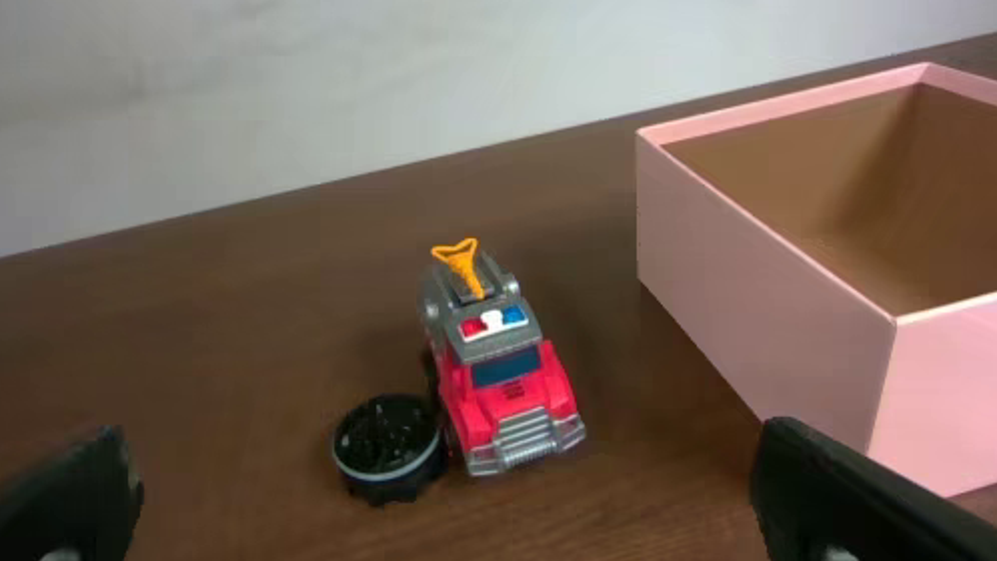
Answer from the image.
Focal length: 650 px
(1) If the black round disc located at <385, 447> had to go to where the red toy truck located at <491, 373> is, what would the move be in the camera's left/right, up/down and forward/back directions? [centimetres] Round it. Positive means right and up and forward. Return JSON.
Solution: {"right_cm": 5, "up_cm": 4, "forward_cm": -2}
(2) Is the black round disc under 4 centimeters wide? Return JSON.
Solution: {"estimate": false}
